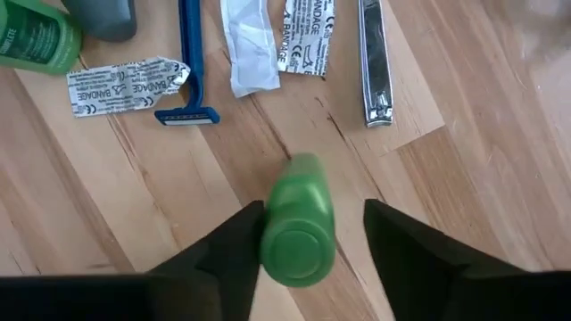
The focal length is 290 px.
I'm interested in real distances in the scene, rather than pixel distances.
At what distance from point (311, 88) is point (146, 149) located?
4.33 inches

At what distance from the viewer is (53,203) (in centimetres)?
19.1

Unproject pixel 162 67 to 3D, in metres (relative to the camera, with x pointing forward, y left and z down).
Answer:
(0.162, 0.072, -0.052)

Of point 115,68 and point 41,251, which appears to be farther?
point 41,251

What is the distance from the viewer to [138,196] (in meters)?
0.187

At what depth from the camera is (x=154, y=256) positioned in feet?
0.630

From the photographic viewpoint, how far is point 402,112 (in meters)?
0.169

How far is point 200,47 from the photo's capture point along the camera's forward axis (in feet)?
0.555

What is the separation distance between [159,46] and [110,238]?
13.0 cm

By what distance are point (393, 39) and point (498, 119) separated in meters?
0.076

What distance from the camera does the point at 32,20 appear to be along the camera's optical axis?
0.469 feet

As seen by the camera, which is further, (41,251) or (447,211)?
(41,251)

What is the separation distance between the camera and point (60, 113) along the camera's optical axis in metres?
0.182

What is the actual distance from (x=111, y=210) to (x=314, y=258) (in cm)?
16.5

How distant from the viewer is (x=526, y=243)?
17.5 centimetres

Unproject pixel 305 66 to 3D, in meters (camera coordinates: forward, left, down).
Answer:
(0.164, -0.008, -0.054)

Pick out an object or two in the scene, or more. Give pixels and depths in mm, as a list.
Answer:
- blue razor [189, 62]: 168 mm
- small green bottle [299, 226]: 82 mm

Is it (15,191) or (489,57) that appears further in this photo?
(15,191)
